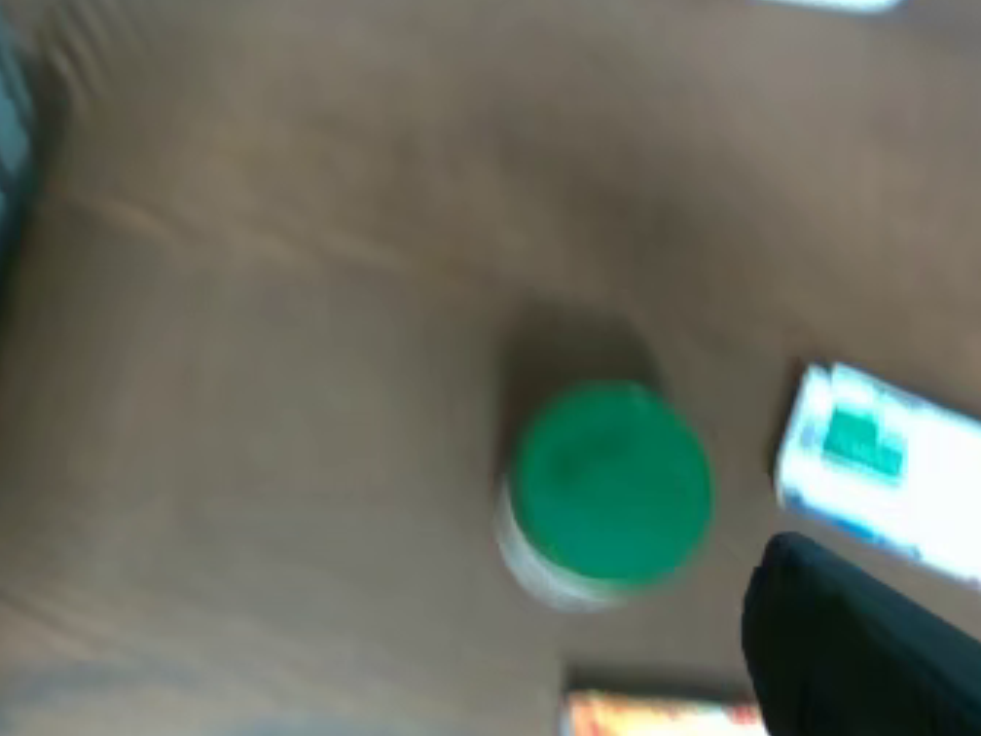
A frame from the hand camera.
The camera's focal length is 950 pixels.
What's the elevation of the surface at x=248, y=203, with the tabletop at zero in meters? 0.000 metres
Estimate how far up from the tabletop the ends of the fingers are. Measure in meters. 0.305 metres
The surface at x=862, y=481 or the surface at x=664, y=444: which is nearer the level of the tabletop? the surface at x=862, y=481
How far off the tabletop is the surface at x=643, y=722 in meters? 0.026 metres
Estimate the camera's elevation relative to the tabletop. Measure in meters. 0.406 metres
